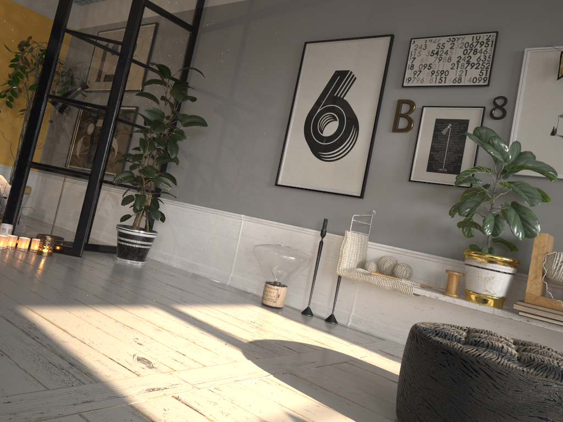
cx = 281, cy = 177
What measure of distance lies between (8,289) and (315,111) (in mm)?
2448

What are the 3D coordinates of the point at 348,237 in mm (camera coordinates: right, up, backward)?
(433, -385, -3156)

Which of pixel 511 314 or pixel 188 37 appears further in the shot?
pixel 188 37

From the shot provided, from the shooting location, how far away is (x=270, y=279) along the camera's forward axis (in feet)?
11.2

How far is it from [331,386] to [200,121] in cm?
288

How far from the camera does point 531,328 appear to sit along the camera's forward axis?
270 cm

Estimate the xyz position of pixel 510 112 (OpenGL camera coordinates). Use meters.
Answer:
(1.41, 0.40, -3.00)

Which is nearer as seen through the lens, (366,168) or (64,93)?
(366,168)

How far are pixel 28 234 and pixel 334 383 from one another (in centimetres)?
288

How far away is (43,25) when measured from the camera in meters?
6.42

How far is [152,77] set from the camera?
469 centimetres

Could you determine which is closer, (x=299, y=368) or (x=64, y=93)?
(x=299, y=368)

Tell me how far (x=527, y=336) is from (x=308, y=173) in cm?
184

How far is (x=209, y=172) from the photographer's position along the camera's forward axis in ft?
14.8

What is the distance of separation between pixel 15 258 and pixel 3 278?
70cm

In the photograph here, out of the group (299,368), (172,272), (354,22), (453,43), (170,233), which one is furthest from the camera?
(170,233)

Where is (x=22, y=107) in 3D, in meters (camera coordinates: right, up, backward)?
(-3.37, 0.91, -6.33)

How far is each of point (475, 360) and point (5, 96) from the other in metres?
5.97

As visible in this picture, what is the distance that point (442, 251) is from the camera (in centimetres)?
308

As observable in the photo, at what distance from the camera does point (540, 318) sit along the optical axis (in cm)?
240

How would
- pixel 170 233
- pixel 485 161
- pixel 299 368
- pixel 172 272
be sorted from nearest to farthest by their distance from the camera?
pixel 299 368
pixel 485 161
pixel 172 272
pixel 170 233

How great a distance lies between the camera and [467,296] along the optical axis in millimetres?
2690

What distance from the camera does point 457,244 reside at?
303 centimetres
